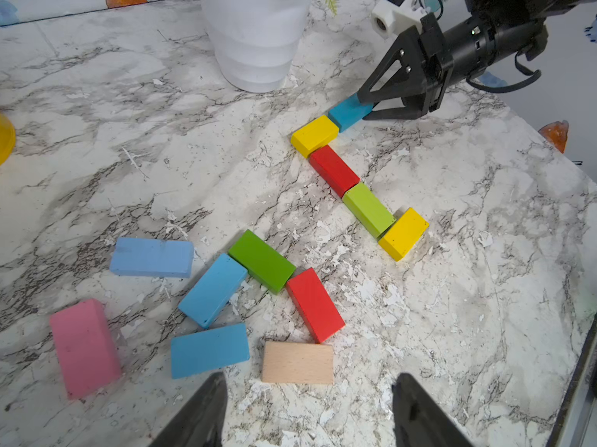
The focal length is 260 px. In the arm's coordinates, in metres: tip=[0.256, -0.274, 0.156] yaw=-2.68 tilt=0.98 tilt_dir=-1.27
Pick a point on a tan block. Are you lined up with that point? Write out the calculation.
Tan block: pixel (297, 363)
Going straight down, the gripper lands at: (271, 383)
Offset right in the image ≈ 0.021 m
Offset up in the image ≈ 0.014 m
Image right, in the arm's axes = (cos(yaw), sin(yaw)) = (cos(-2.68), sin(-2.68)) = (-0.895, -0.445)
Image up, in the arm's axes = (-sin(yaw), cos(yaw)) = (0.445, -0.895)
Move = offset right × image right + offset up × image up = 0.021 × (-0.895, -0.445) + 0.014 × (0.445, -0.895) = (-0.013, -0.022) m
New position = tip + move = (0.256, -0.274) + (-0.013, -0.022) = (0.243, -0.296) m
Length of the move = √((-0.013)² + (-0.022)²) = 0.026 m
Lined up (within 0.02 m)? 0.026 ≥ 0.02, so no
